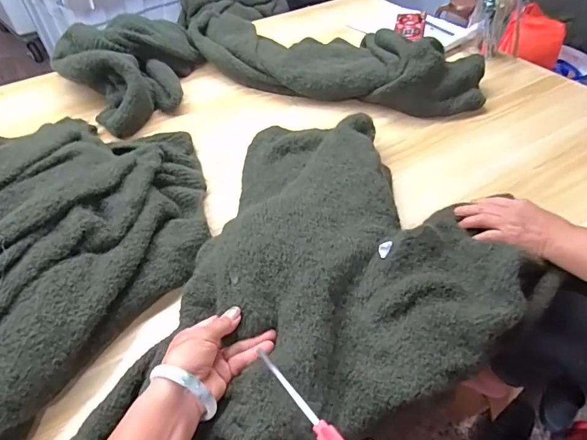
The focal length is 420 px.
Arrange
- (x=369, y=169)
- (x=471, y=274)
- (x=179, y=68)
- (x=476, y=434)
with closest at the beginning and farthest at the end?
(x=471, y=274)
(x=369, y=169)
(x=179, y=68)
(x=476, y=434)

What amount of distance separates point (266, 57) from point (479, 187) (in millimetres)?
490

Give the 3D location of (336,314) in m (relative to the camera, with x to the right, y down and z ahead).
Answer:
(0.047, 0.106, 0.485)

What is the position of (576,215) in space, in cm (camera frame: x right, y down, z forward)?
(42.1, -0.8, 65.9)

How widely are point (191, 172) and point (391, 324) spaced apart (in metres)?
0.40

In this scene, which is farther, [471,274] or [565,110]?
[565,110]

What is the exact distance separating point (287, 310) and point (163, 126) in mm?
507

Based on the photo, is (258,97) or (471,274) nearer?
(471,274)

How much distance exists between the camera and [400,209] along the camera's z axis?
67.5 cm

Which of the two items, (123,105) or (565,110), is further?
(565,110)

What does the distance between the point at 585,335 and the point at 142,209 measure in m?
0.67

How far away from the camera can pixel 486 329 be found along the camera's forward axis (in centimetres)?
46.2

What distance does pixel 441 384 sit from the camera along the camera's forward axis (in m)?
0.43

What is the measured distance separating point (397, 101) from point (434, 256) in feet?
1.24

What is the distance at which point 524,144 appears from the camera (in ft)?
2.61

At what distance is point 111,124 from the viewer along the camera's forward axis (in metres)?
0.77

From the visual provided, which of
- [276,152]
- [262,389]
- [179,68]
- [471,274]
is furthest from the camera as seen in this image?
[179,68]

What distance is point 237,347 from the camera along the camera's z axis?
0.46m

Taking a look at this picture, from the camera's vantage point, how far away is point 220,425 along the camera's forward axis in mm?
403

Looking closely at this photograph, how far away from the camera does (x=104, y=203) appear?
57.5 cm

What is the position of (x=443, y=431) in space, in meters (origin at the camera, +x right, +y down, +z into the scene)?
(0.377, 0.533, 1.114)

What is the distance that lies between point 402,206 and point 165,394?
0.45 meters

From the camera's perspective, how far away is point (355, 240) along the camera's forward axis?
537mm
